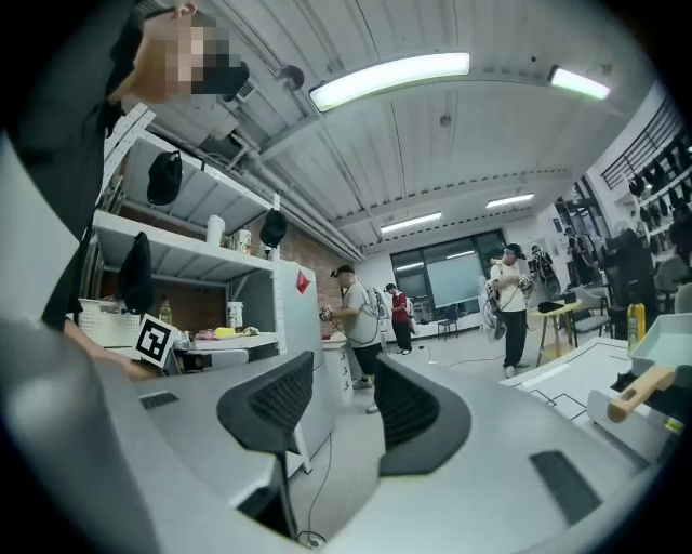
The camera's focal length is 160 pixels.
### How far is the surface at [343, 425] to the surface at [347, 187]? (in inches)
121.0 inches

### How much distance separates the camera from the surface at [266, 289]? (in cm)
102.8 centimeters

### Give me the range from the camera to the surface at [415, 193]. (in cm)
267.0 centimeters

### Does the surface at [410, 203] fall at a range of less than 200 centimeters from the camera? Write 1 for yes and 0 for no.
0

